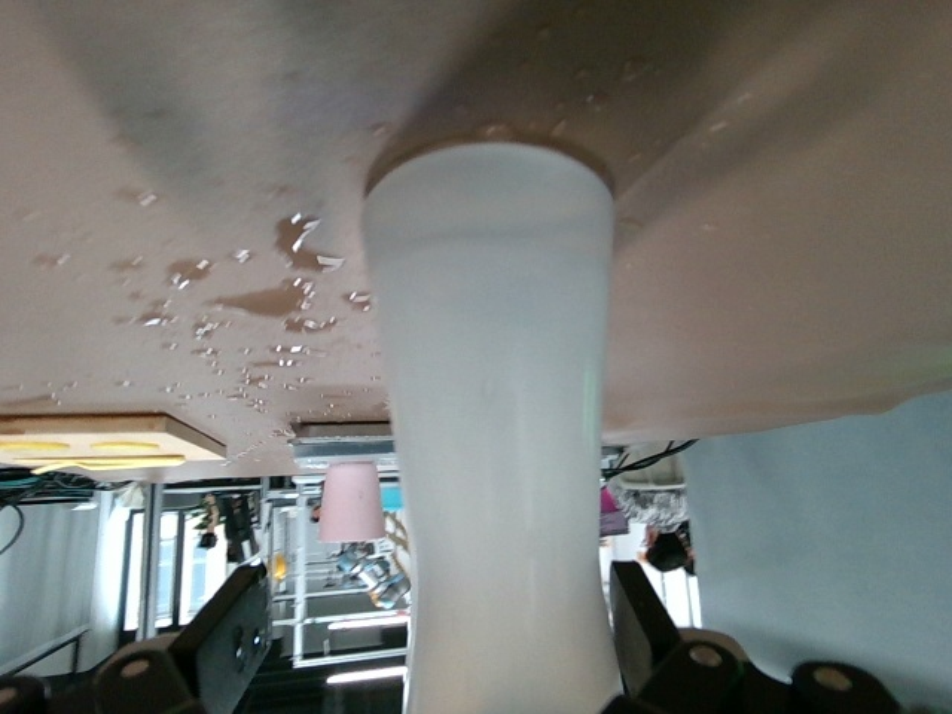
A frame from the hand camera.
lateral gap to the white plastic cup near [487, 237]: Right by 0.5 in
